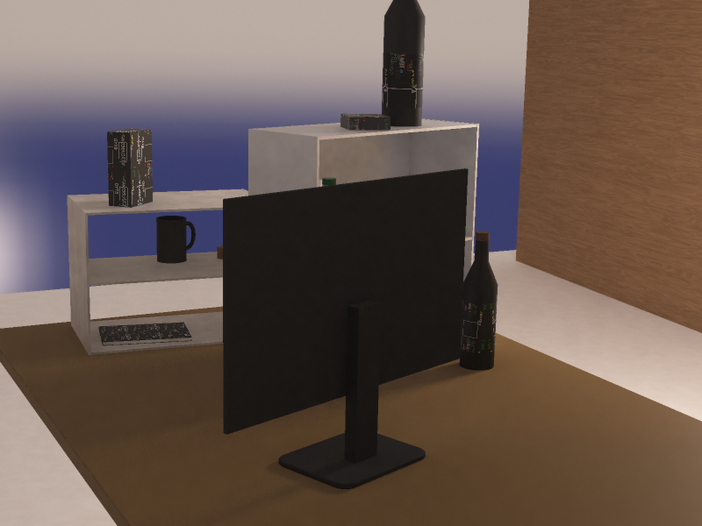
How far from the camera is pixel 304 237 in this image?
1.766m

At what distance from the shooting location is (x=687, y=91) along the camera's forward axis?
6.134m

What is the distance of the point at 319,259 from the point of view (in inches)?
70.82

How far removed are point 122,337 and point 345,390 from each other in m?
0.892

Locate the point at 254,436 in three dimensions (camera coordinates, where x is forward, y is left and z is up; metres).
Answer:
(2.048, 0.176, -0.314)

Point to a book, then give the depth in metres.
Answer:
(144,333), 2.652 metres

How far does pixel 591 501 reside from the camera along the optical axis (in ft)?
5.884

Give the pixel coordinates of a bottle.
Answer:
(479, 310)

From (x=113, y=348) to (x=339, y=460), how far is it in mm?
839

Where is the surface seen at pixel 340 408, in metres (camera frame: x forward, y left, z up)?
(2.203, 0.020, -0.285)

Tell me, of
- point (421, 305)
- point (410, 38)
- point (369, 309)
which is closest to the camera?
point (369, 309)

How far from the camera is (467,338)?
2466 mm

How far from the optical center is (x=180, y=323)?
2.744 meters

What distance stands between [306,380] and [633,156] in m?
5.160

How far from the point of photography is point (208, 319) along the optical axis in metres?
2.826

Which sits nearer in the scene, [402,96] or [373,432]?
[373,432]

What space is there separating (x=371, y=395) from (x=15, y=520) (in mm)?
2173

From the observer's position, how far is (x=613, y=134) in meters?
6.787

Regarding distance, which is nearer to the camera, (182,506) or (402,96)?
(182,506)
